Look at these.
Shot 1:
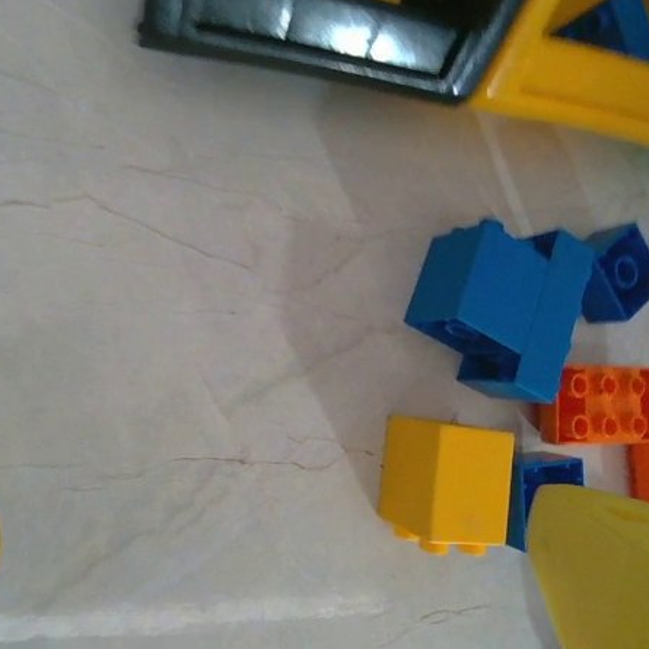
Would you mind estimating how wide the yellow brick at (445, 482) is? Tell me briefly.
Edge to edge, the yellow brick at (445, 482) spans 1.7 inches.
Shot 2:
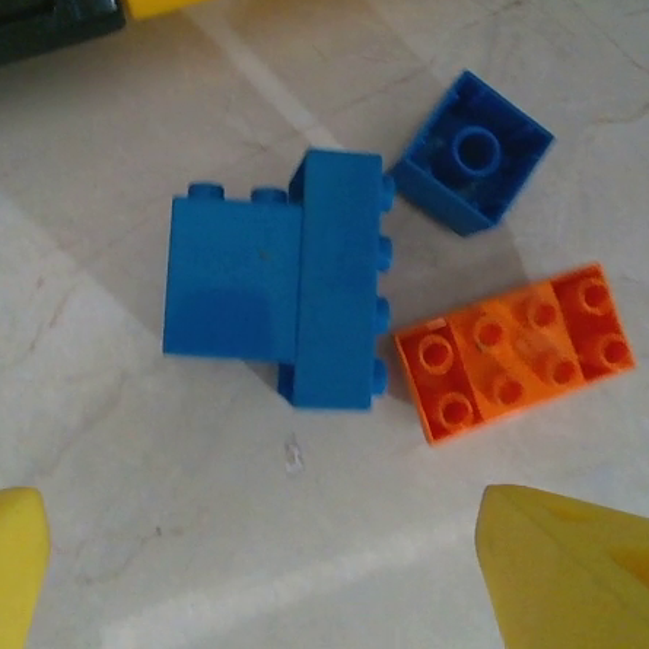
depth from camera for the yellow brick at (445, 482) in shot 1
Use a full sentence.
From the look of it, the yellow brick at (445, 482) in shot 1 is 7.4 inches from the camera.
